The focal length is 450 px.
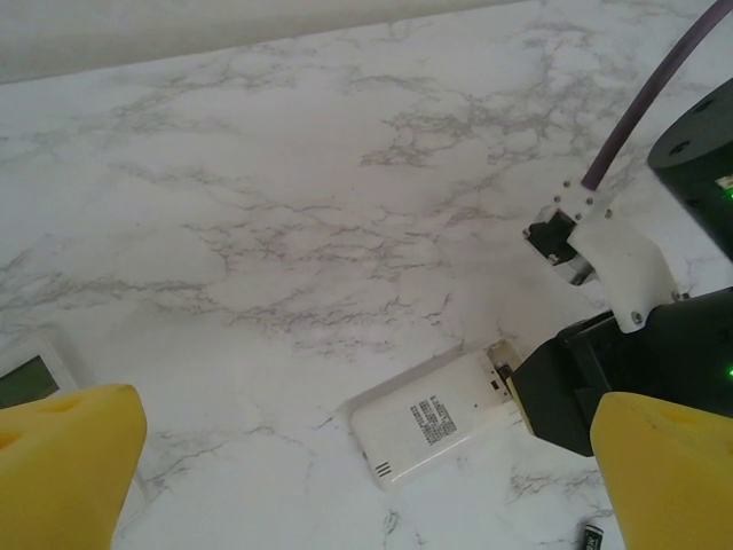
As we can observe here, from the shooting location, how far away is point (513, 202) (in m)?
0.39

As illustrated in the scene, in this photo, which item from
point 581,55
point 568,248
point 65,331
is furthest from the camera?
point 581,55

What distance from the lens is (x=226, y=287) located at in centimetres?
32.3

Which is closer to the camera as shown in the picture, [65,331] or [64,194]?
[65,331]

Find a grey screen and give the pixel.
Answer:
[29,372]

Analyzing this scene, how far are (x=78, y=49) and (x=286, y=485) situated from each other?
410 mm

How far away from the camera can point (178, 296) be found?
1.036 feet

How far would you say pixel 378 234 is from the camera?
0.36 metres

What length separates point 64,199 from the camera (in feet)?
1.11

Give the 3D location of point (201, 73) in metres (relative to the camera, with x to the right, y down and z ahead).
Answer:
(-0.151, -0.184, 0.411)

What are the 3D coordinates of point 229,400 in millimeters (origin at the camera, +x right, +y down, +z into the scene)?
(-88, 82, 289)

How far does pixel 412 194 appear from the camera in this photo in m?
0.38

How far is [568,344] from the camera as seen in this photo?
20.0 centimetres

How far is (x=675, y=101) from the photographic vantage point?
47.6cm

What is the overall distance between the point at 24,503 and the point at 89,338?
10.52 inches

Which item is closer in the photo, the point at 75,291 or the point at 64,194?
the point at 75,291

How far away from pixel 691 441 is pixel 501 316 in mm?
275

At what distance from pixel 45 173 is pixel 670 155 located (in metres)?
0.41
